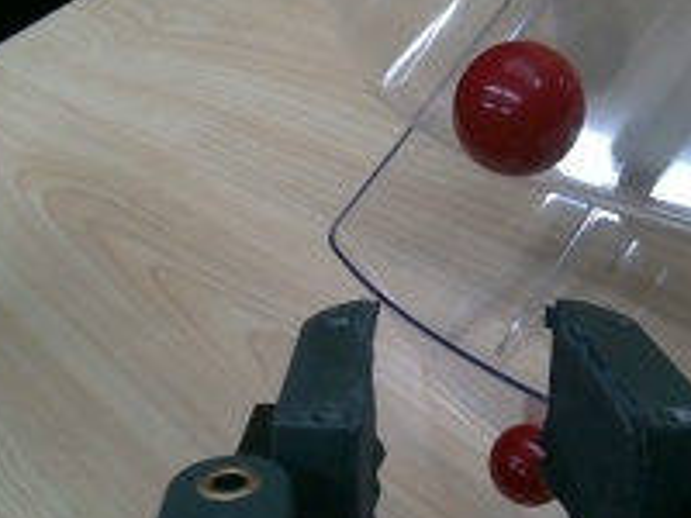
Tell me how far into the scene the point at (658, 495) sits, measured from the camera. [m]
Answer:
0.069
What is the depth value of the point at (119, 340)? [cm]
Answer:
26.0
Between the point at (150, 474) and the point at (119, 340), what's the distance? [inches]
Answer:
2.3
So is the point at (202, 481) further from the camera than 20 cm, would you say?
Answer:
no
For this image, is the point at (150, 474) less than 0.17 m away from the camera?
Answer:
no
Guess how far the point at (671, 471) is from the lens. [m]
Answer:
0.068
